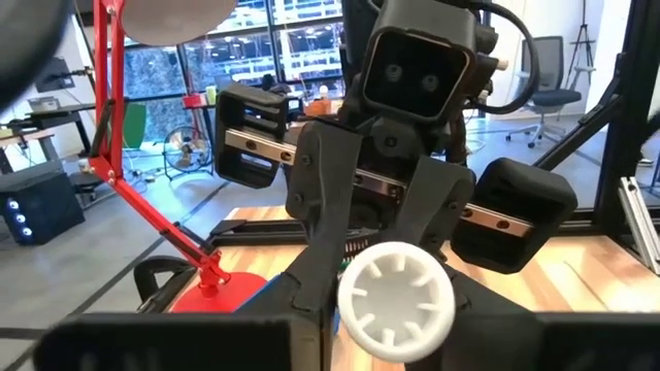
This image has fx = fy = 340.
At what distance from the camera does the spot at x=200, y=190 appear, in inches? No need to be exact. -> about 139 in
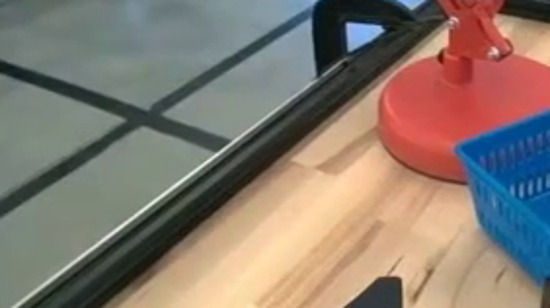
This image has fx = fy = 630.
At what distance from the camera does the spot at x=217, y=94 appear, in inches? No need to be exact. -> about 90 in
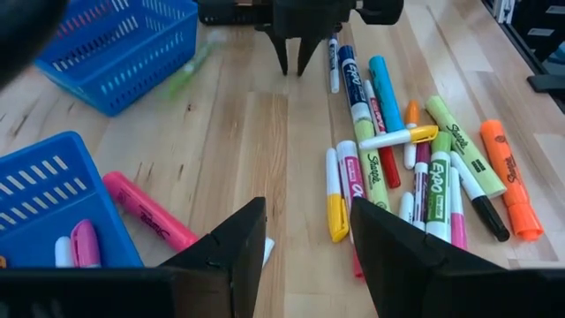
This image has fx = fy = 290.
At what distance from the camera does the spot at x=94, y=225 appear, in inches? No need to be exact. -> about 9 in
